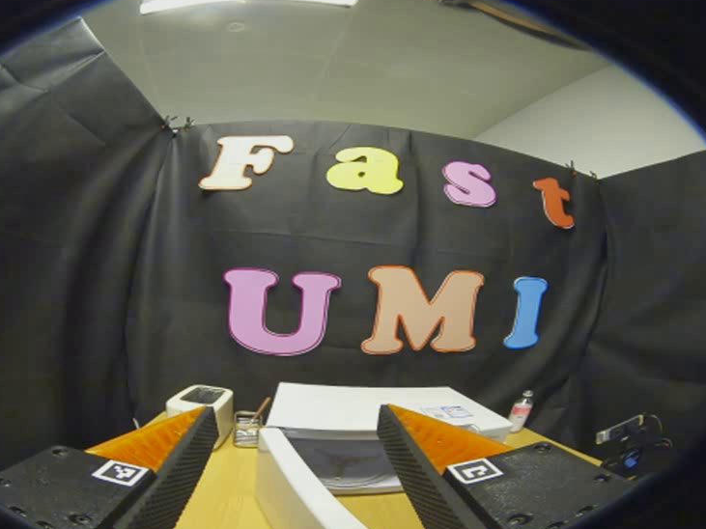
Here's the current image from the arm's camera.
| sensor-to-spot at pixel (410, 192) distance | 31.5 inches |
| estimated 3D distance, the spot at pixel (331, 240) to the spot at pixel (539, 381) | 31.3 inches |
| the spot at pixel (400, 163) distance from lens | 31.9 inches |
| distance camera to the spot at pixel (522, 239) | 32.3 inches |
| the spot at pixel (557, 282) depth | 32.3 inches |
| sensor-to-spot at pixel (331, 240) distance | 30.0 inches |
